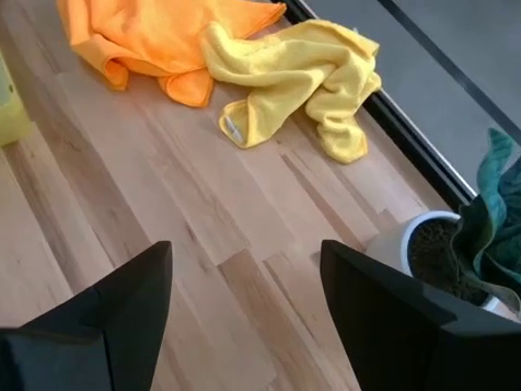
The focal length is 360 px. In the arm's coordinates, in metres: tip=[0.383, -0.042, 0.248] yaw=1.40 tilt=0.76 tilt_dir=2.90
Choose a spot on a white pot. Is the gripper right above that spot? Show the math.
White pot: at (429, 248)
Where the gripper would land: (210, 316)
Gap right in the image ≈ 0.198 m
Gap up in the image ≈ 0.057 m
Image right, in the arm's axes = (cos(yaw), sin(yaw)) = (cos(1.40), sin(1.40)) = (0.170, 0.985)
Image up, in the arm's axes = (-sin(yaw), cos(yaw)) = (-0.985, 0.170)
Move = gap right × image right + gap up × image up = 0.198 × (0.170, 0.985) + 0.057 × (-0.985, 0.170) = (-0.022, 0.205) m
New position = tip + move = (0.383, -0.042) + (-0.022, 0.205) = (0.361, 0.163) m
Length of the move = √((-0.022)² + 0.205²) = 0.206 m
Lined up (within 0.02 m)? 0.206 ≥ 0.02, so no
